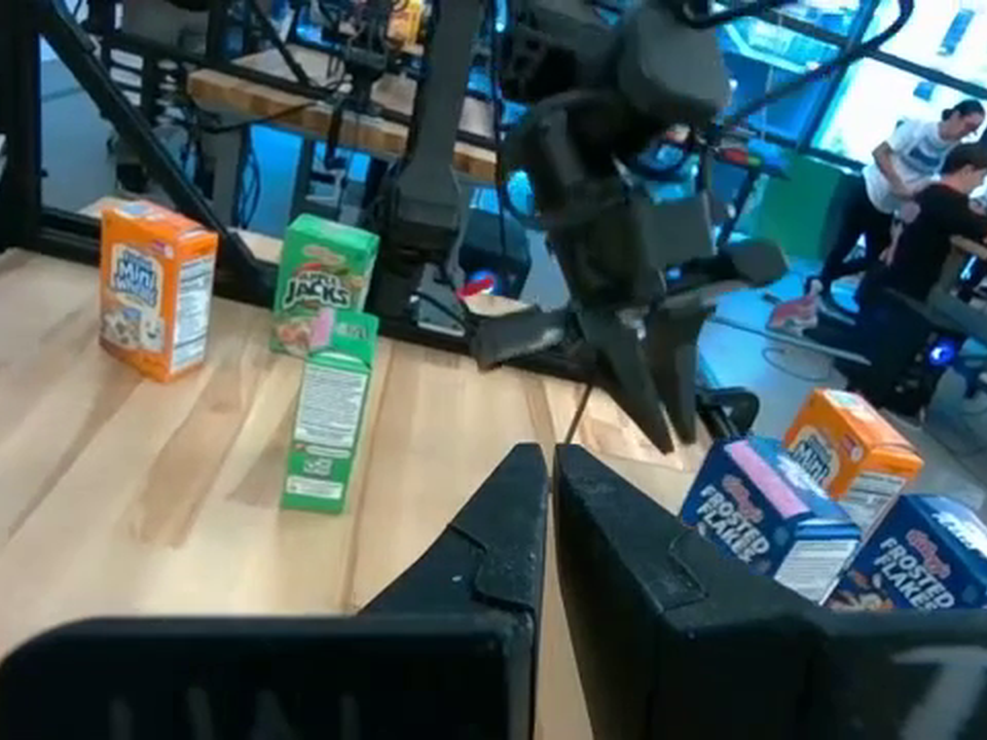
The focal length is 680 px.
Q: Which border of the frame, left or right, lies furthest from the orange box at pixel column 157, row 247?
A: right
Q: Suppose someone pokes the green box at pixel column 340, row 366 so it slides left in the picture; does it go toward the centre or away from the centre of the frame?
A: away from the centre
